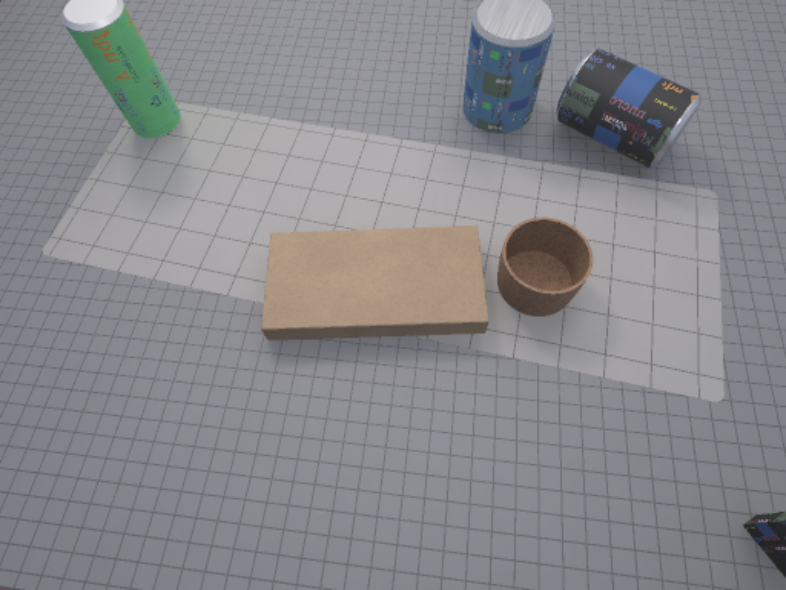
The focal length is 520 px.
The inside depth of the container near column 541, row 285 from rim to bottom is 45mm.
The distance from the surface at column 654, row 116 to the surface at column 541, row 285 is 181mm.
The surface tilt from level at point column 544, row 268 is 0 degrees.
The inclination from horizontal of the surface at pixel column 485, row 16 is 2 degrees.
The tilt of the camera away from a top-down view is 27 degrees.
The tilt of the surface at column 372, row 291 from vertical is 90 degrees.
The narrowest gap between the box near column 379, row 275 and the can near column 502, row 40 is 132mm.
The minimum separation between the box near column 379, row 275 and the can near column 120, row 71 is 194mm.
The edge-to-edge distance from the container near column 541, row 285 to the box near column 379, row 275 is 14mm.
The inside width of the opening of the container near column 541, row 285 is 67mm.
